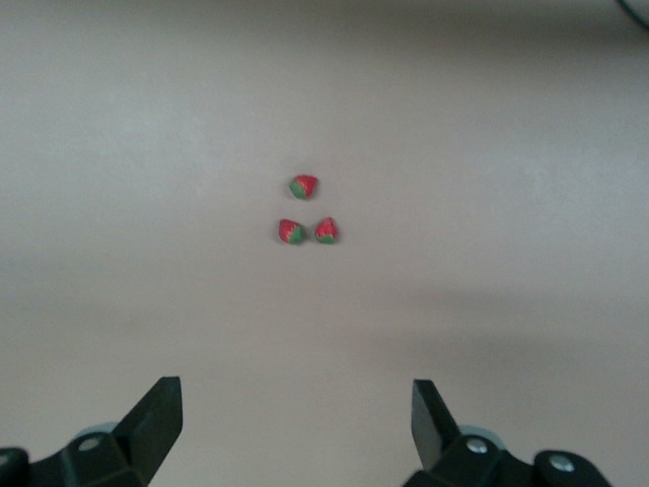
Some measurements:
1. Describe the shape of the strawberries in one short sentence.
They are roughly cone-shaped with rounded sides.
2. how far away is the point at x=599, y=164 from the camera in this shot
54.8 cm.
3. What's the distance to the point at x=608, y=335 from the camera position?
57.7 cm.
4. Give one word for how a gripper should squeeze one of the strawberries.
Gently
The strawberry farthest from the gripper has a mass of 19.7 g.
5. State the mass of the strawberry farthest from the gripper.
Its mass is 19.7 g.
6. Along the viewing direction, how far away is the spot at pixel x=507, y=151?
54.7 cm.
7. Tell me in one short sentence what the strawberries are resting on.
The strawberries are resting on a plain, pale surface.
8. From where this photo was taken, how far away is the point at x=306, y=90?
53.8 cm.
